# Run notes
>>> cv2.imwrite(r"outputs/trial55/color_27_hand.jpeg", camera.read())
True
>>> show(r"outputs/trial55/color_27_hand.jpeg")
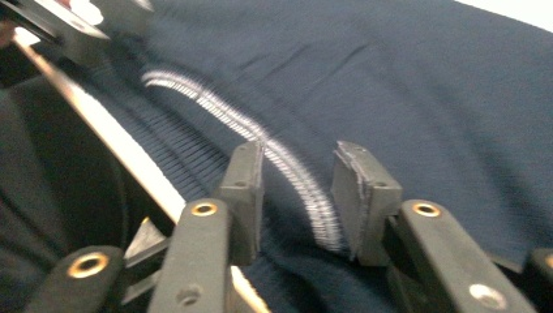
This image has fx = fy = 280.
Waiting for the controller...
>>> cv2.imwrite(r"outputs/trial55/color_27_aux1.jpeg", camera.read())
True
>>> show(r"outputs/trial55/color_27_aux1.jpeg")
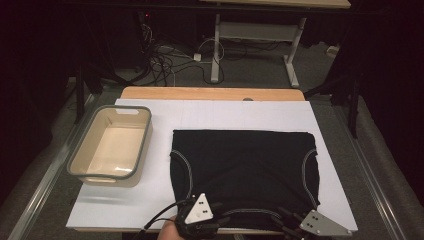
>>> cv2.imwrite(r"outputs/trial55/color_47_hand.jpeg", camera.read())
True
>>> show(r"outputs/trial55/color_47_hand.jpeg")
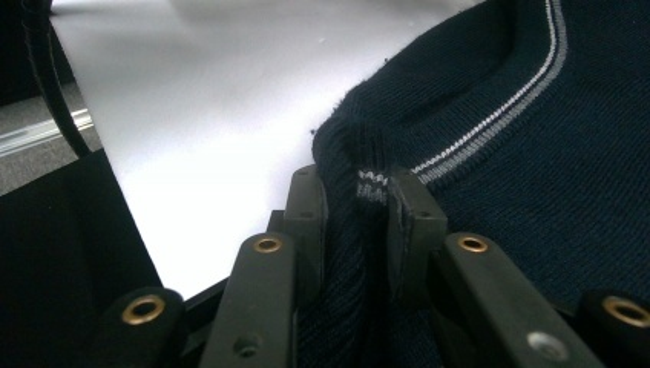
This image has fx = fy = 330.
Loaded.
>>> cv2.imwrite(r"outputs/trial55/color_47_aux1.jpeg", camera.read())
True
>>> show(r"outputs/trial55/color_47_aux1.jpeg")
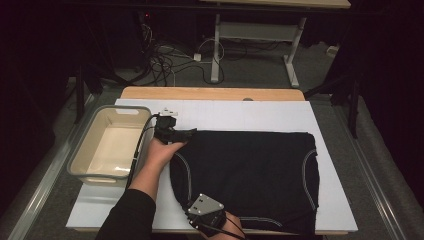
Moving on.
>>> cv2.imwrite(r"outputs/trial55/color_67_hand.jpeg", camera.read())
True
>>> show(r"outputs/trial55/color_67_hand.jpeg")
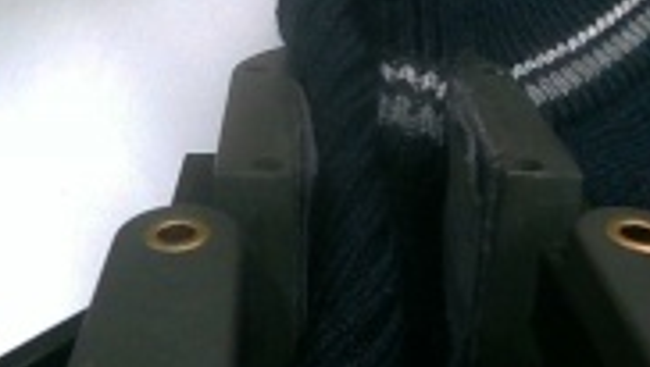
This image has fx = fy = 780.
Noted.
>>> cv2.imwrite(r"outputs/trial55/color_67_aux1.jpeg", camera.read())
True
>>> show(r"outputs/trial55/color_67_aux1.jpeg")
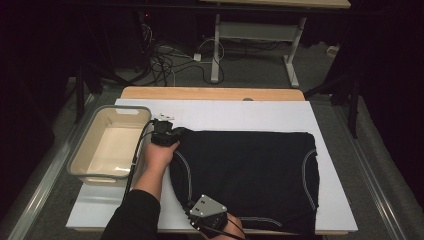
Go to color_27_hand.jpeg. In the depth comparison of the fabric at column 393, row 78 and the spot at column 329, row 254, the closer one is the spot at column 329, row 254.
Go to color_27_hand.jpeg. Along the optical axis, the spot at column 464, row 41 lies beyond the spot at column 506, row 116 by 2 in.
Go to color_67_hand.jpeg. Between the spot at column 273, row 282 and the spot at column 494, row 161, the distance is 1 in.
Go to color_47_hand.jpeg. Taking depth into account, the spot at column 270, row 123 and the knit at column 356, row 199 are 3 in apart.
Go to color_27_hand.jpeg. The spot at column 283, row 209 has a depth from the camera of 5 in.
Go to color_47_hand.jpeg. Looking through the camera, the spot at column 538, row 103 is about 5 in away.
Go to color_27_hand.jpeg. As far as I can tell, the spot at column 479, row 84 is 9 in from the camera.
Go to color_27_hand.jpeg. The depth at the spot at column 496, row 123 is 8 in.
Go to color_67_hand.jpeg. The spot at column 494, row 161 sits 3 in from the camera.
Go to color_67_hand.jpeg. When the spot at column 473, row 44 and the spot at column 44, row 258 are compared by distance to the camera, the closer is the spot at column 473, row 44.
